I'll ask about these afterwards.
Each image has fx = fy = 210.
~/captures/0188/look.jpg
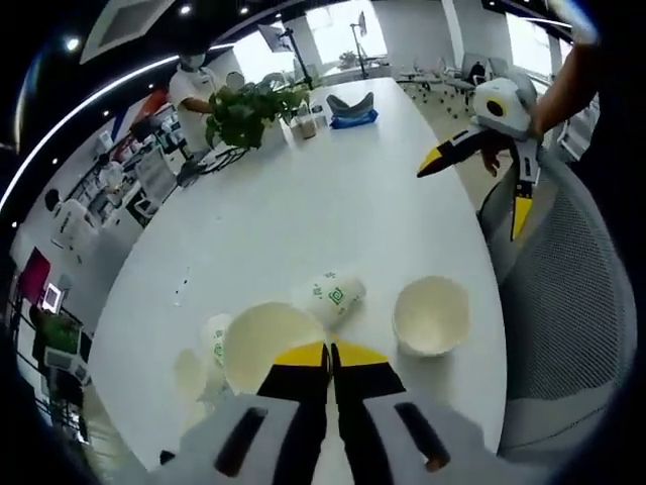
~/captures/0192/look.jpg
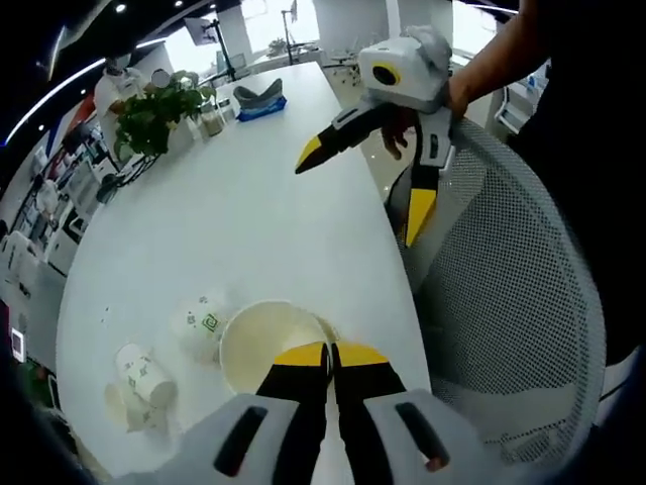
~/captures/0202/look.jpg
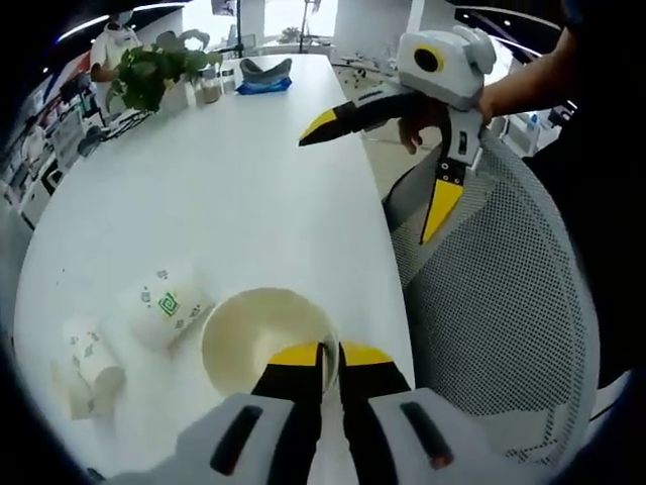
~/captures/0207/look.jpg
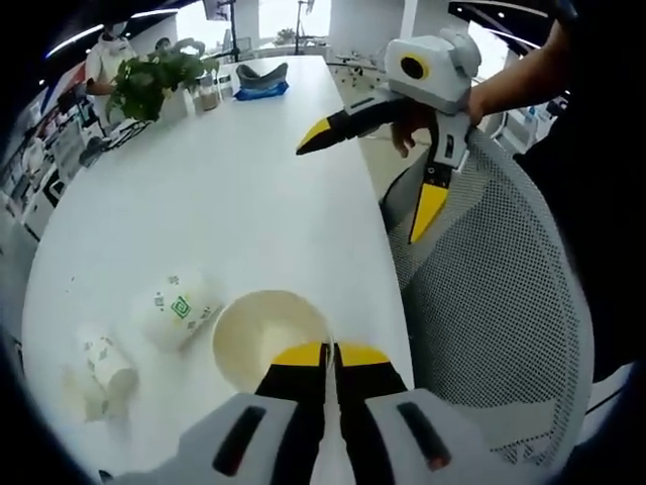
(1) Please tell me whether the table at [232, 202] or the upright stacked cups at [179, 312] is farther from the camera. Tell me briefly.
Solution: The more distant is the table.
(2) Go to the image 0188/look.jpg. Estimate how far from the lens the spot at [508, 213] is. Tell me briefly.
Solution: 0.258 m or so.
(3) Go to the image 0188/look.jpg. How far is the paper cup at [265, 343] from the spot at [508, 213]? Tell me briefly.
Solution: The distance is about 0.383 m.
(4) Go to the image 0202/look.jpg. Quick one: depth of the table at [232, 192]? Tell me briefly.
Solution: Somewhere near 0.282 m.
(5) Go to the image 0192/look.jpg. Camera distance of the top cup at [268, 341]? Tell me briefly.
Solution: It's roughly 0.122 m from the lens.
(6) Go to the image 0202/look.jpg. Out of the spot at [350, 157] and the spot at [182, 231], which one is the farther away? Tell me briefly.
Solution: The farther one is the spot at [350, 157].
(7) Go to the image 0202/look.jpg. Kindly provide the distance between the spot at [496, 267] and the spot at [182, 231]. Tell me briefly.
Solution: roughly 0.379 m
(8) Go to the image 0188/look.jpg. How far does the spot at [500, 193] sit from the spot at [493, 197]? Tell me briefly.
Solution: Roughly 0.017 m.
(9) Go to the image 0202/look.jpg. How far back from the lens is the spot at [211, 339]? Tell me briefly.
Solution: Looks like 0.096 m.
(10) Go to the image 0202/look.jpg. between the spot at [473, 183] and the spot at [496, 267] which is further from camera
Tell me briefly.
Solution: the spot at [473, 183]
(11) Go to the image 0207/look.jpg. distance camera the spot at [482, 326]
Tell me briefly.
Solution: The depth is 0.173 m.
